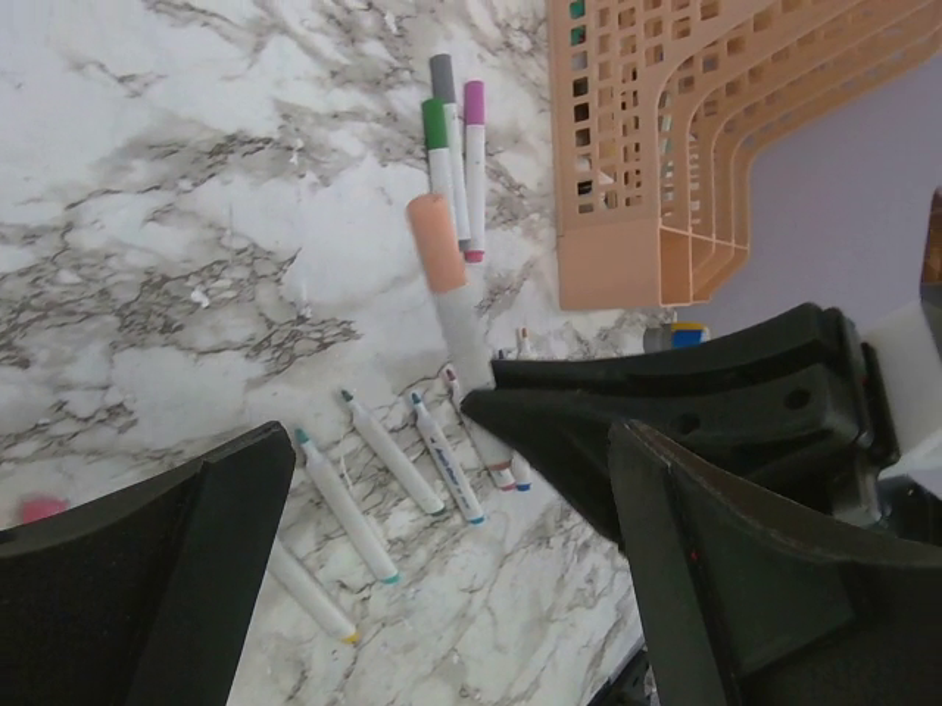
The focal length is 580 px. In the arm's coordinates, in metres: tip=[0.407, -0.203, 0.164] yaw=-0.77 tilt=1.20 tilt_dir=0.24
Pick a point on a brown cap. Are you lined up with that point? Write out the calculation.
Brown cap: pixel (430, 216)
Going straight down, the gripper lands at: (170, 415)
Offset right in the image ≈ 0.014 m
Offset up in the image ≈ 0.063 m
Image right, in the arm's axes = (cos(yaw), sin(yaw)) = (cos(-0.77), sin(-0.77)) = (0.718, -0.696)
Image up, in the arm's axes = (-sin(yaw), cos(yaw)) = (0.696, 0.718)
Move = offset right · image right + offset up · image up = 0.014 · (0.718, -0.696) + 0.063 · (0.696, 0.718) = (0.054, 0.035) m
Target = tip + move = (0.407, -0.203) + (0.054, 0.035) = (0.461, -0.168) m
Length of the move = √(0.054² + 0.035²) = 0.064 m
Lined up (within 0.02 m)? 0.064 ≥ 0.02, so no
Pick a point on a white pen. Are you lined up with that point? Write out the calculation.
White pen: pixel (318, 466)
Going straight down, the gripper lands at: (170, 415)
Offset right in the image ≈ 0.070 m
Offset up in the image ≈ -0.029 m
Image right, in the arm's axes = (cos(yaw), sin(yaw)) = (cos(-0.77), sin(-0.77)) = (0.718, -0.696)
Image up, in the arm's axes = (-sin(yaw), cos(yaw)) = (0.696, 0.718)
Move = offset right · image right + offset up · image up = 0.070 · (0.718, -0.696) + (-0.029) · (0.696, 0.718) = (0.030, -0.070) m
Target = tip + move = (0.407, -0.203) + (0.030, -0.070) = (0.437, -0.273) m
Length of the move = √(0.030² + (-0.070)²) = 0.076 m
Lined up (within 0.02 m)? 0.076 ≥ 0.02, so no
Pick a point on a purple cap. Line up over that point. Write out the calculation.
Purple cap: pixel (476, 87)
Going straight down, the gripper lands at: (170, 415)
Offset right in the image ≈ 0.191 m
Offset up in the image ≈ 0.212 m
Image right, in the arm's axes = (cos(yaw), sin(yaw)) = (cos(-0.77), sin(-0.77)) = (0.718, -0.696)
Image up, in the arm's axes = (-sin(yaw), cos(yaw)) = (0.696, 0.718)
Move = offset right · image right + offset up · image up = 0.191 · (0.718, -0.696) + 0.212 · (0.696, 0.718) = (0.285, 0.019) m
Target = tip + move = (0.407, -0.203) + (0.285, 0.019) = (0.692, -0.184) m
Length of the move = √(0.285² + 0.019²) = 0.286 m
Lined up to begin with (within 0.02 m)? 0.286 ≥ 0.02, so no
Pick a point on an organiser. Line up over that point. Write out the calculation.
Organiser: pixel (636, 209)
Going straight down, the gripper lands at: (170, 415)
Offset right in the image ≈ 0.320 m
Offset up in the image ≈ 0.147 m
Image right, in the arm's axes = (cos(yaw), sin(yaw)) = (cos(-0.77), sin(-0.77)) = (0.718, -0.696)
Image up, in the arm's axes = (-sin(yaw), cos(yaw)) = (0.696, 0.718)
Move = offset right · image right + offset up · image up = 0.320 · (0.718, -0.696) + 0.147 · (0.696, 0.718) = (0.332, -0.117) m
Target = tip + move = (0.407, -0.203) + (0.332, -0.117) = (0.739, -0.320) m
Length of the move = √(0.332² + (-0.117)²) = 0.352 m
Lined up to begin with (within 0.02 m)? 0.352 ≥ 0.02, so no
